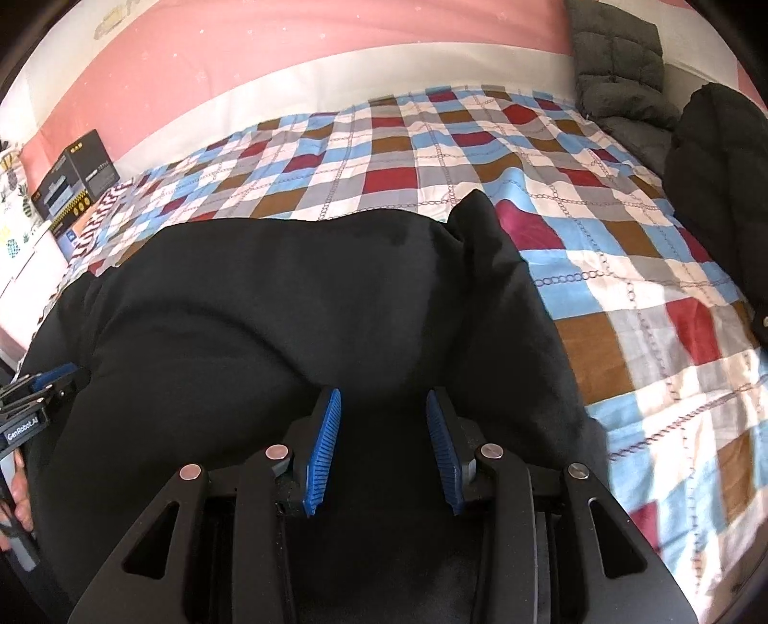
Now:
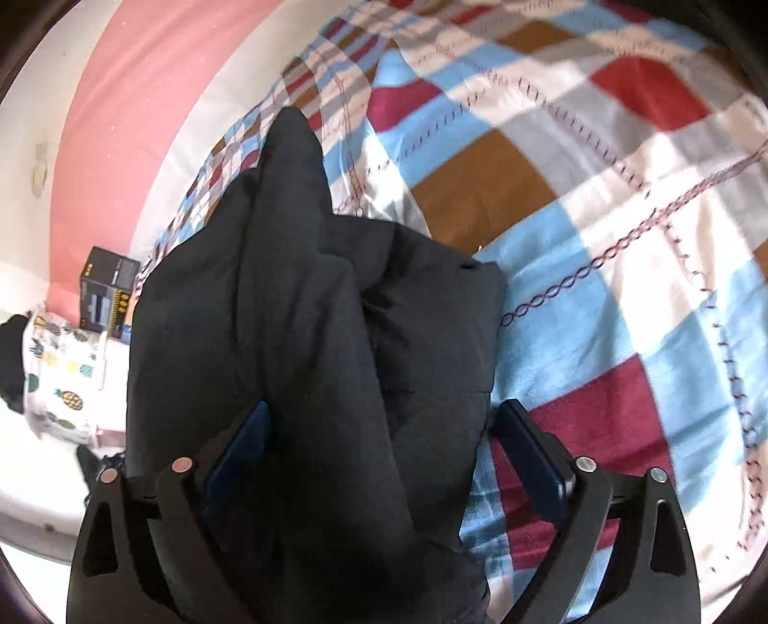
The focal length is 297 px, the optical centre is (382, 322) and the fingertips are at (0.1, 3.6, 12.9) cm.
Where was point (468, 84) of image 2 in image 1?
[585, 255]
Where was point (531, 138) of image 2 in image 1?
[626, 337]
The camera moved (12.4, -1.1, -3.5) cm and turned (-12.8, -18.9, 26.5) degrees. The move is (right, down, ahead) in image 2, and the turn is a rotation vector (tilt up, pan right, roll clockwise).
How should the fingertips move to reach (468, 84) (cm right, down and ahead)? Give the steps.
In image 1: (585, 255)
Lens distortion: too large to triangulate
Estimated depth: about 16.8 cm
Right of the camera: about 6.8 cm
Down from the camera: about -18.6 cm
From the fingertips = (right, down, depth) - fingertips = (6.8, -18.6, 16.8) - (0.1, 3.6, 12.9) = (6.7, -22.2, 3.9) cm
Between the fingers? no
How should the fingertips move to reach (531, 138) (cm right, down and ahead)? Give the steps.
In image 1: (626, 337)
Lens distortion: too large to triangulate
Estimated depth: about 12.6 cm
Right of the camera: about 8.3 cm
Down from the camera: about -10.3 cm
From the fingertips = (right, down, depth) - fingertips = (8.3, -10.3, 12.6) - (0.1, 3.6, 12.9) = (8.2, -13.9, -0.3) cm
Between the fingers? no
